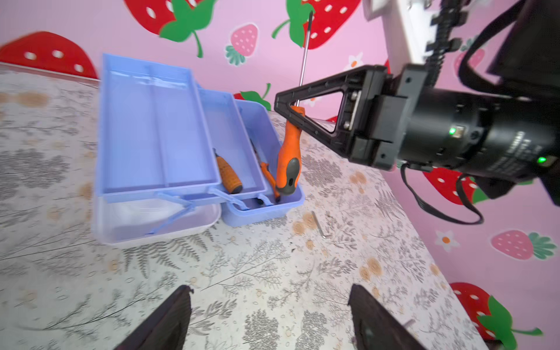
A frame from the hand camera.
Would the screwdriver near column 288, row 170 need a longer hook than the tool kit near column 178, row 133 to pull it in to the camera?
no
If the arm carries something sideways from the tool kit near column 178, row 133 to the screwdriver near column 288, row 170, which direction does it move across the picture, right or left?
right
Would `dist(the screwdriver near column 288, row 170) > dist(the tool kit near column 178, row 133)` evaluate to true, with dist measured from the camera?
no
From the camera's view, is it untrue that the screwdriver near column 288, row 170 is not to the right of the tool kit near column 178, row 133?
yes
